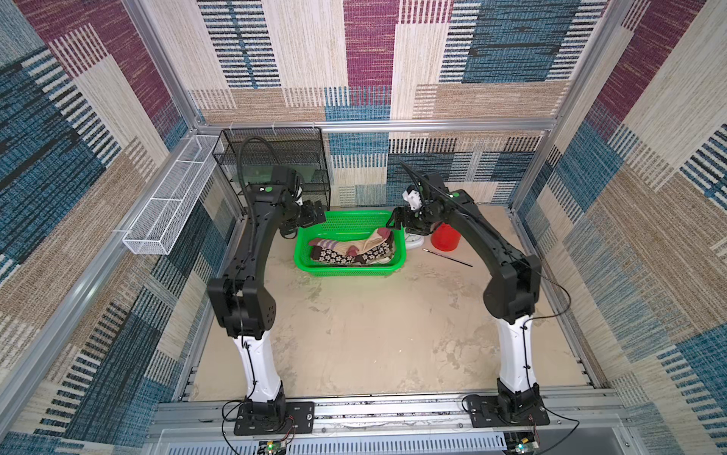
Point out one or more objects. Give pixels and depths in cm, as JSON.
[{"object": "aluminium base rail", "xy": [579, 424], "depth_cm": 67.1}]
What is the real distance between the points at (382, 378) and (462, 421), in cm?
23.1
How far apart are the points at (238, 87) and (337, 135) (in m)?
0.33
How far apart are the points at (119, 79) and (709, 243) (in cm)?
129.7
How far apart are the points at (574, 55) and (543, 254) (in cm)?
64.6
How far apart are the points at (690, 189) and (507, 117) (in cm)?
51.6
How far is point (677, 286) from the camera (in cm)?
61.6
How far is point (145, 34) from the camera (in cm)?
73.0
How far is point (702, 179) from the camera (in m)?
0.56
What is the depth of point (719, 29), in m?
0.53
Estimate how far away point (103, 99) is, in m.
0.62
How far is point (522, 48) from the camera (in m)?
0.80
